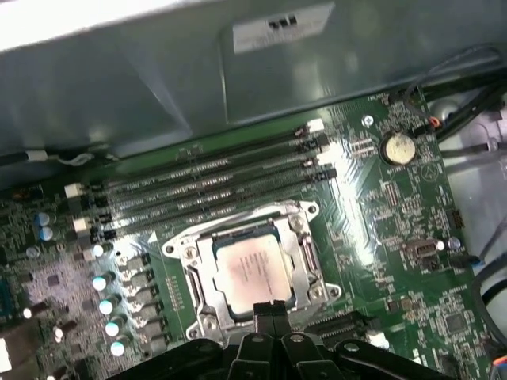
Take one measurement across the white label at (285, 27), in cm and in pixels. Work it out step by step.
True size ≈ 3.0 cm
Endpoints: (234, 40), (329, 17)
Size in the image = √((329 − 234)² + (40 − 17)²) = 98 px
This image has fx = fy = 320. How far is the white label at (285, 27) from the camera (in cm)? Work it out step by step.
Depth = focal length × true size ÷ size in the image = 320 × 3.0 ÷ 98 = 9.8 cm
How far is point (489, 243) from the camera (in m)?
0.174
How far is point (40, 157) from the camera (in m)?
0.154
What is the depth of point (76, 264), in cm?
19.5
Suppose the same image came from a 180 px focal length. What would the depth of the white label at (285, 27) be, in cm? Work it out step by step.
Depth = focal length × true size ÷ size in the image = 180 × 3.0 ÷ 98 = 5.5 cm
